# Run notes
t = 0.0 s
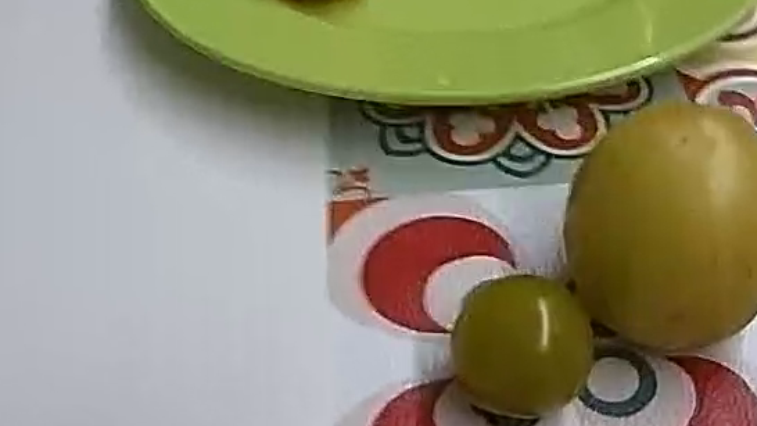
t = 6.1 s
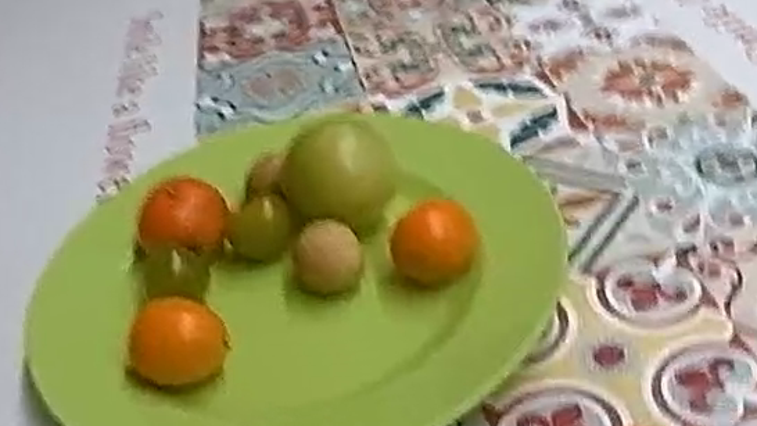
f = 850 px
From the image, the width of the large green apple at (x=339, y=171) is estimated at 49 mm.
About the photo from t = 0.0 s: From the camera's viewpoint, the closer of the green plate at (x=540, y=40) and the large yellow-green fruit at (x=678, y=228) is the large yellow-green fruit.
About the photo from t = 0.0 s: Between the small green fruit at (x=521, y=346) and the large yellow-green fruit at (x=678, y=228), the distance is 37 mm.
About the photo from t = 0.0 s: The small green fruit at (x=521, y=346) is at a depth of 157 mm.
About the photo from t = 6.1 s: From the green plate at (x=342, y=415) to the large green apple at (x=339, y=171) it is 109 mm.
